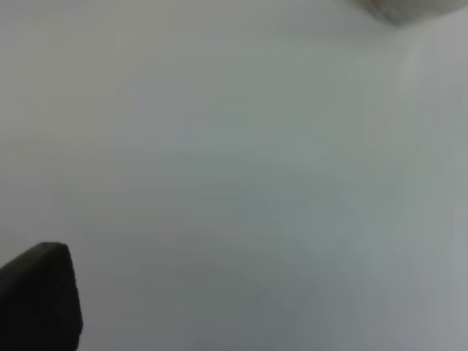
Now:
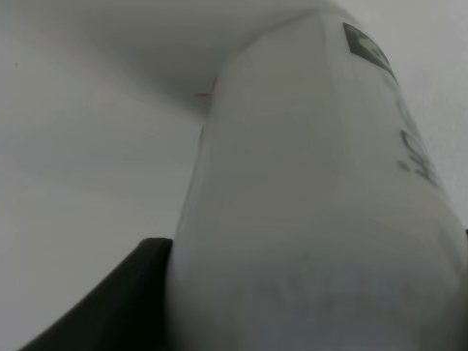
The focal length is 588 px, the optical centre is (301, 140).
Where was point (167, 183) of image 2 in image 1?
[318, 49]
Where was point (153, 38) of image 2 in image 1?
out of view
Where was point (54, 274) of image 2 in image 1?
[244, 112]
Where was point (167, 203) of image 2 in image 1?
[317, 63]
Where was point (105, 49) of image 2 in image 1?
out of view
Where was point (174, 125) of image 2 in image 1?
[326, 11]
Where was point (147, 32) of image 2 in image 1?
out of view
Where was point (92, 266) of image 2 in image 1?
[267, 107]
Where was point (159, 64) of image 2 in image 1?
out of view
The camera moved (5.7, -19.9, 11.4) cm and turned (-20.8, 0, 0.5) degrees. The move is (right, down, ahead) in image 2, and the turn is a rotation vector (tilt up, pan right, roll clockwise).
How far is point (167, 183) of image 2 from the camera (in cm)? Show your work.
Same point in image 1: (318, 49)
Lens distortion: small
Corrected for the turn = (318, 49) rotated by (20.8, 0, -0.5) degrees = (318, -194)
Parallax in y = -194 - 183 = -377 px
Pixels from centre = -194 - 140 = -334 px
Depth = (focal length · move down - pixels from centre · move ahead) / parallax = (588 · (-19.9) - (-334) · 11.4) / (-377) = (-11701.2 - (-3807.6)) / (-377) = -7893.6 / (-377) = 20.9 cm
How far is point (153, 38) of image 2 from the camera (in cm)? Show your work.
Same point in image 1: out of view, so can't triangulate
Depth ≈ 18.4 cm
